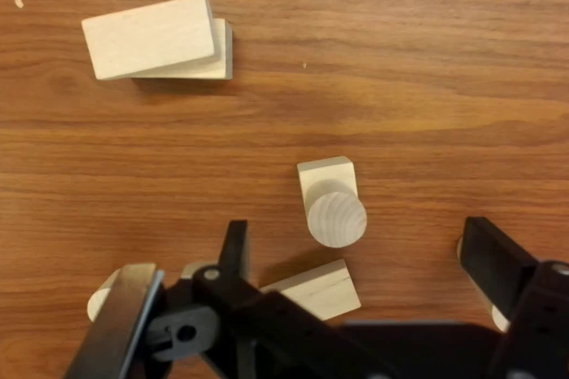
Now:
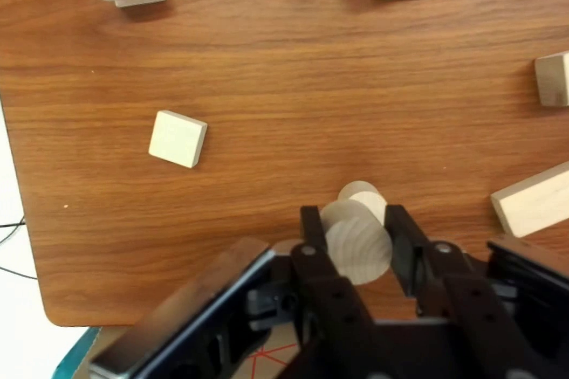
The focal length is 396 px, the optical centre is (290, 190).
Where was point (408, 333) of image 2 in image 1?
on the gripper
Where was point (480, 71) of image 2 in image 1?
[247, 170]
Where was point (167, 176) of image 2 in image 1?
out of view
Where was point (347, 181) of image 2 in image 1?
[118, 266]
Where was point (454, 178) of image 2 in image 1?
hidden
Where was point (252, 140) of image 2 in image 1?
[18, 219]
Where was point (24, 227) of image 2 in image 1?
out of view
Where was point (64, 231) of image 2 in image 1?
out of view
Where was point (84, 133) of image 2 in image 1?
out of view
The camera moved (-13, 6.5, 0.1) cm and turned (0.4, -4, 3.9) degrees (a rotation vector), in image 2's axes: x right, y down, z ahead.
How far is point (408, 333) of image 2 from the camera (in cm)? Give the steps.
In image 1: it moves with the camera, so can't triangulate
Depth by eye ≈ 9.2 cm
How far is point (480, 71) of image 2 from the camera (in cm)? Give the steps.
In image 1: (247, 170)
Lens distortion: small
With the camera's turn undone = (247, 170) rotated by (-0.4, 4, -3.9) degrees = (274, 175)
Parallax in x = 274 - 480 = -206 px
Pixels from centre = 274 - 290 = -16 px
Depth = (focal length · move right - pixels from centre · move ahead) / parallax = (396 · (-13) - (-16) · 0.1) / (-206) = (-5148 - (-1.6)) / (-206) = -5146.4 / (-206) = 25.0 cm
